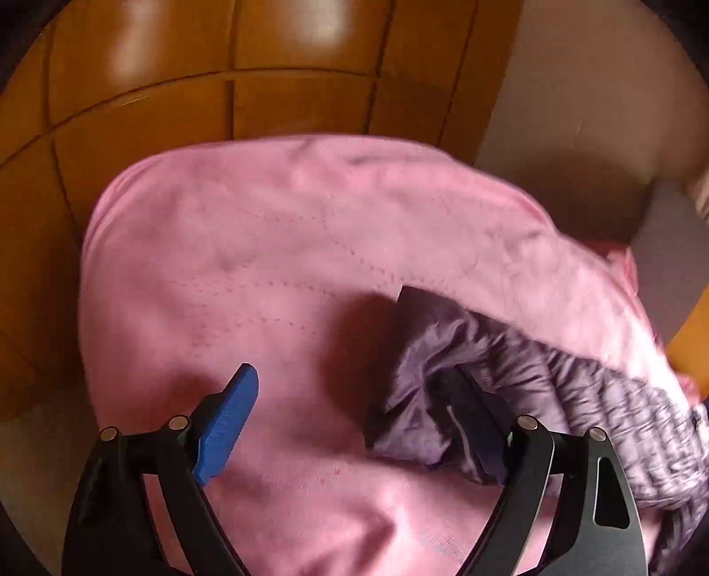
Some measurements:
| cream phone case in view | N. |
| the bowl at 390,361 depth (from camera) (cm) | No bowl visible. |
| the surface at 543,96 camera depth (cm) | 72.3 |
